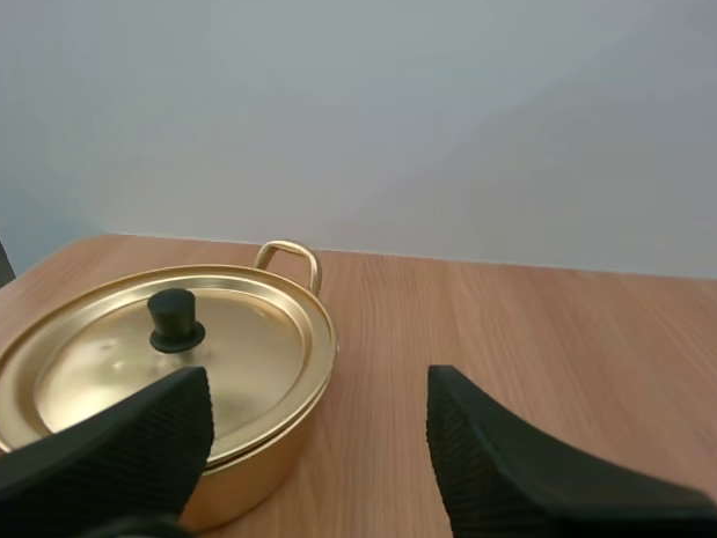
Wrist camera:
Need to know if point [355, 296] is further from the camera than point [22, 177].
no
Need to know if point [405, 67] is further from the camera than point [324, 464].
yes
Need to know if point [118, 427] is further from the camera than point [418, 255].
no
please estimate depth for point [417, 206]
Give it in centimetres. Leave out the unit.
47.3
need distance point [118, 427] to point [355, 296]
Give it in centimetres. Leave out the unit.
33.5
